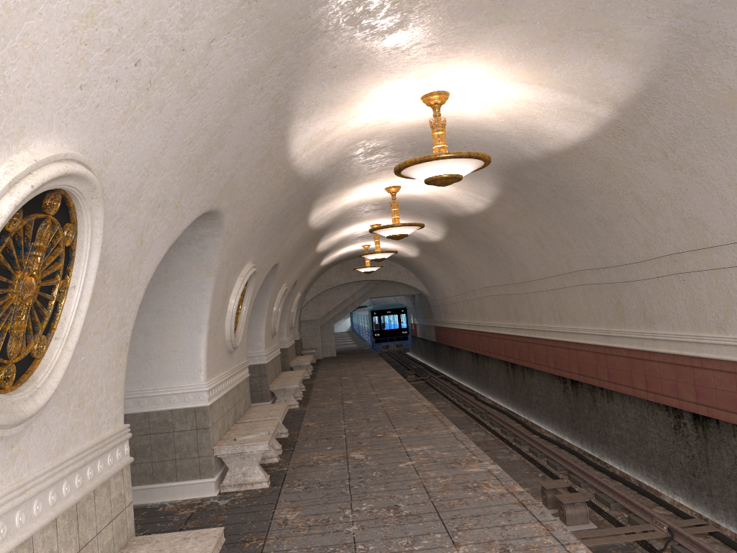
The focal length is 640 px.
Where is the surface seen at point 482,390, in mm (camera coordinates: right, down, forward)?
(3425, 3425, 19163)

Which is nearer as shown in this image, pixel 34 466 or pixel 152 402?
pixel 34 466

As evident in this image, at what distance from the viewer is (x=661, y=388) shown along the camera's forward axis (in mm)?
8245

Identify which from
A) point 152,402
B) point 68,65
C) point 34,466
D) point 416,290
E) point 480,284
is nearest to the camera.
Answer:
point 68,65

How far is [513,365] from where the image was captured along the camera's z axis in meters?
15.5

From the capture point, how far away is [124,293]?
4082 mm

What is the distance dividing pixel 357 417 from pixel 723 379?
6073 mm

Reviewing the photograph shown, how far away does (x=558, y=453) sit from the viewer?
10601 mm

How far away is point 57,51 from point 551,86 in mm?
4941

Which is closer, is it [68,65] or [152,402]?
[68,65]

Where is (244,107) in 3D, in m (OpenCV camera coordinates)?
(-0.87, -1.18, 4.46)

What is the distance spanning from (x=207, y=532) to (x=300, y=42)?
3263 mm

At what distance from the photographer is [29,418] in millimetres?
2760

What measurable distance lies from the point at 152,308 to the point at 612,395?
7.07 metres

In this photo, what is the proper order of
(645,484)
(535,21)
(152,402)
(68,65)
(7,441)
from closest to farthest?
(68,65) → (7,441) → (535,21) → (152,402) → (645,484)

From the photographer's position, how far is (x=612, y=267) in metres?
8.99

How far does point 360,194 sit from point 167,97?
8.10 meters

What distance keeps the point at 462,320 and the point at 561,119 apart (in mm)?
14201

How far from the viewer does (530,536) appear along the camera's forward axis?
4.93 m

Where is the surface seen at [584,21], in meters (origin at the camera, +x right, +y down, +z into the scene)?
(1.65, -1.95, 4.90)

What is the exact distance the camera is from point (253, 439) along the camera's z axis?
7278 mm

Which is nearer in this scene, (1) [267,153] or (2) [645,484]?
(1) [267,153]

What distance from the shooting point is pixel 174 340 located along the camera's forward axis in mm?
6990
